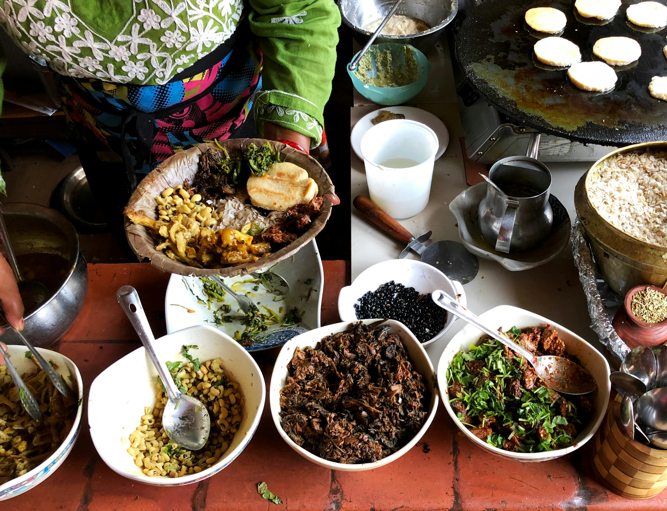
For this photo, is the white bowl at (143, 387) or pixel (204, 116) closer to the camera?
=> the white bowl at (143, 387)
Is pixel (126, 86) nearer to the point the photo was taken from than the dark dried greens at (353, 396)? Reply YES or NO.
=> NO
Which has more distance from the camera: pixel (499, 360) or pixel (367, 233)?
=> pixel (367, 233)
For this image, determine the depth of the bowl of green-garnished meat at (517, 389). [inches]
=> approx. 28.3 inches
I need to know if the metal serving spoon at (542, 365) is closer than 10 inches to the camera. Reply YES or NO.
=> NO
